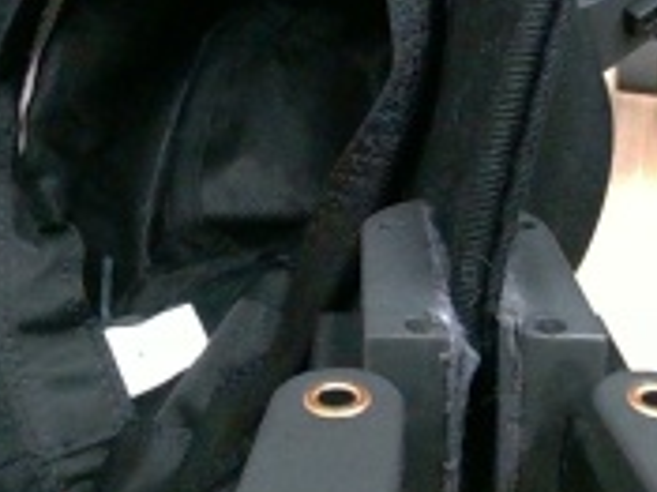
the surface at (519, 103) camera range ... 8.5 centimeters
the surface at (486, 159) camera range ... 8.7 centimeters
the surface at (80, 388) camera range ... 20.9 centimeters
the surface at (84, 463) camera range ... 20.0 centimeters
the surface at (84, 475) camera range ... 19.9 centimeters
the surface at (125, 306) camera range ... 23.3 centimeters
